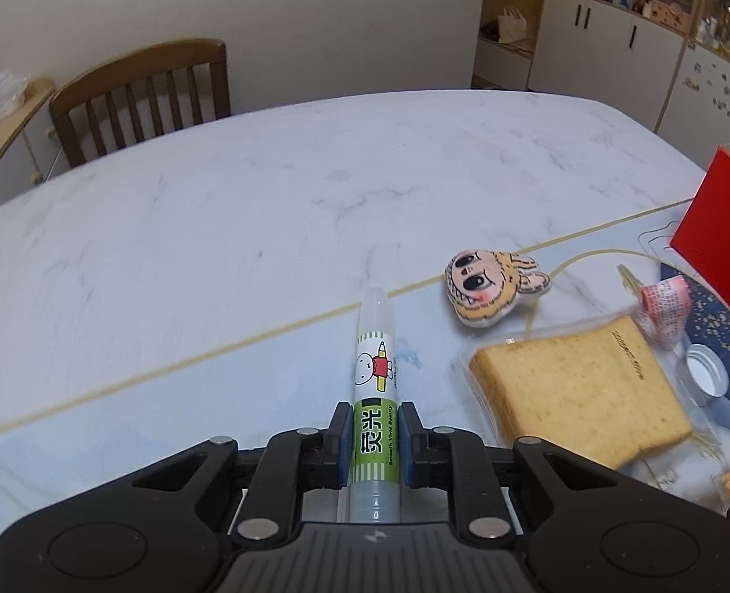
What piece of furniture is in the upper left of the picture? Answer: A wooden chair
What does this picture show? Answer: A gripper's jaws are around a green-and-white marker on a marble-patterned table, with a wrapped slice of bread and a small cartoon-faced toy nearby.
Depth to the spot at 484,52, please. Use cm. Just the number. Answer: 252.3
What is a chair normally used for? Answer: It is used for sitting on.
